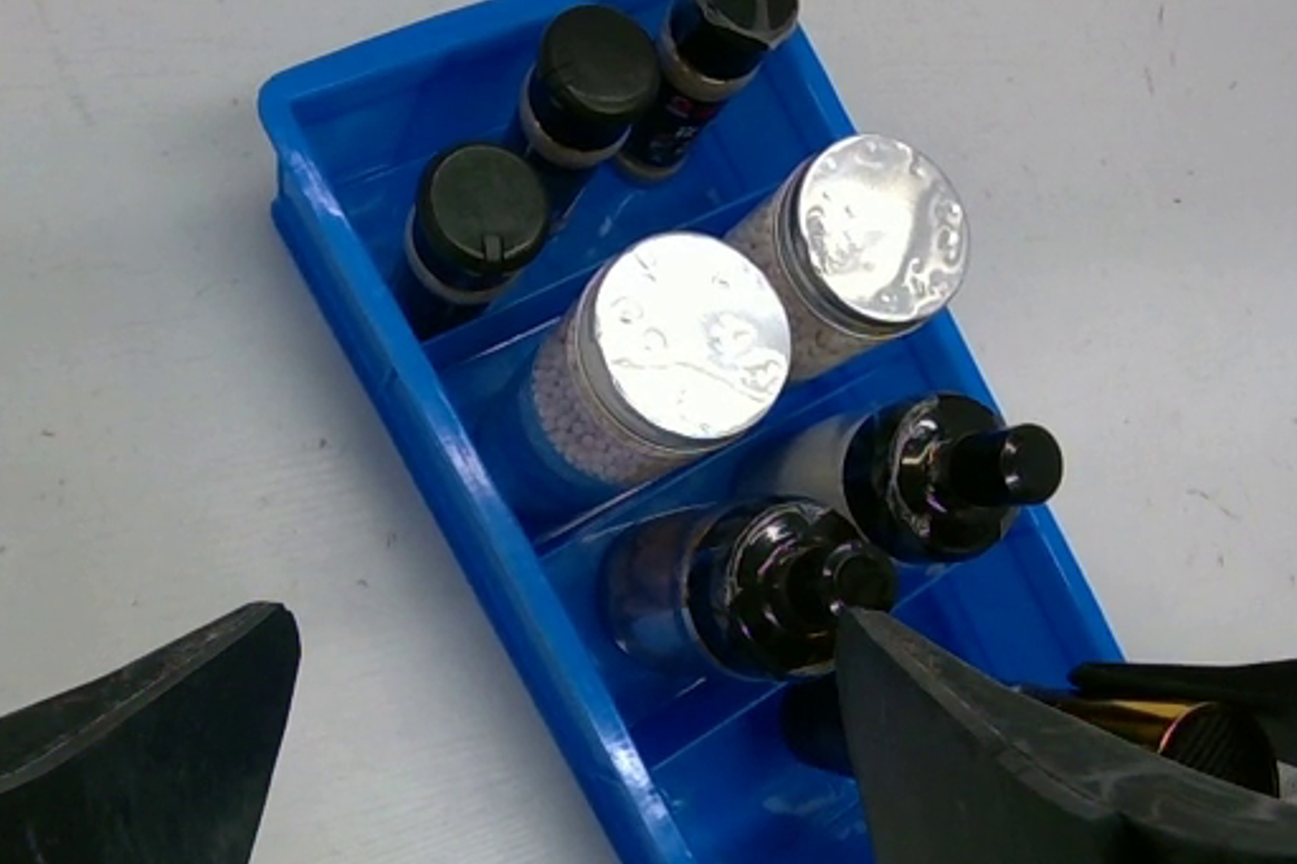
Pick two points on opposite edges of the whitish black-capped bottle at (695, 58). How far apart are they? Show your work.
Physical size ≈ 3.4 cm
Edge pixels: (662, 31), (736, 92)
Apparent size = sqrt((736 - 662)^2 + (92 - 31)^2) = 96 px
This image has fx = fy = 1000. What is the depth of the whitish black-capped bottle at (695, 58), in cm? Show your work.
Distance = focal length * physical size / apparent size = 1000 * 3.4 / 96 = 35.4 cm
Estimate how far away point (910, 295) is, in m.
0.28
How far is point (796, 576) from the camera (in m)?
0.29
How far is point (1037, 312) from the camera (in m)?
0.50
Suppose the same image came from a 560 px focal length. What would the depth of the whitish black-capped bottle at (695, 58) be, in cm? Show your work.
Distance = focal length * physical size / apparent size = 560 * 3.4 / 96 = 19.8 cm
